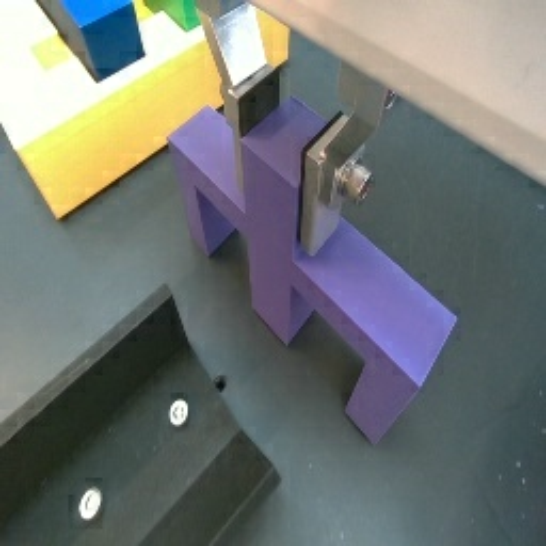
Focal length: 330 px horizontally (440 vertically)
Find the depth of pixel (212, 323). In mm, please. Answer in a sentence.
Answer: The estimated depth of pixel (212, 323) from the camera is 211 mm.
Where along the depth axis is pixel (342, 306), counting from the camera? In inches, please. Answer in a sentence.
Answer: From where the picture was taken, pixel (342, 306) is about 5.5 in away.
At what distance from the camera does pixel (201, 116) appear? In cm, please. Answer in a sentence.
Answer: Pixel (201, 116) sits 19.5 cm from the camera.
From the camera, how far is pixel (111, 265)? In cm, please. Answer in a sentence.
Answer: Looking through the camera, pixel (111, 265) is about 22.8 cm away.
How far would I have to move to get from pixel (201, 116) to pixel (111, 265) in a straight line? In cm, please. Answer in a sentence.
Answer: The Euclidean distance from pixel (201, 116) to pixel (111, 265) measures 10.0 cm.
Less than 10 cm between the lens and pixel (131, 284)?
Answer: no
